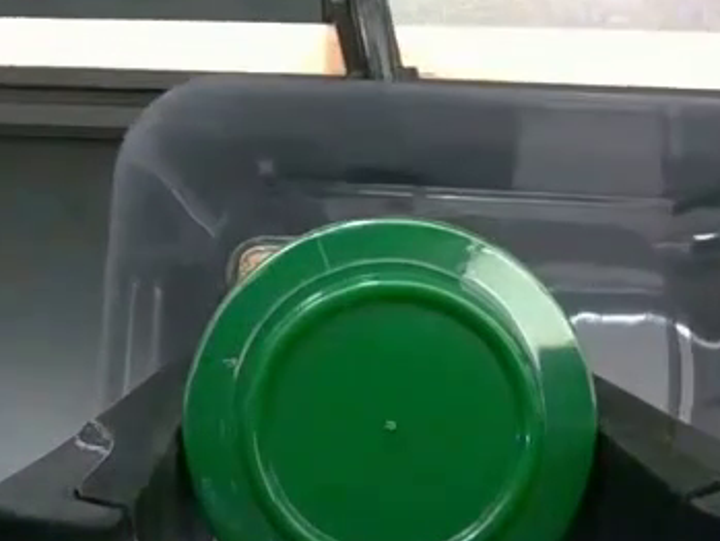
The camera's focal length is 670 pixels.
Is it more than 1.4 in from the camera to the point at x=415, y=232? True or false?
true
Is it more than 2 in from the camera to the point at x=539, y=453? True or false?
true
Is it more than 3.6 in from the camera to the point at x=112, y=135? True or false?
true
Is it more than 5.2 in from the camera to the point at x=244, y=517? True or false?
false
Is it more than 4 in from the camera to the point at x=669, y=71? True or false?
true
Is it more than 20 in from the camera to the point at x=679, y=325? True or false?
false
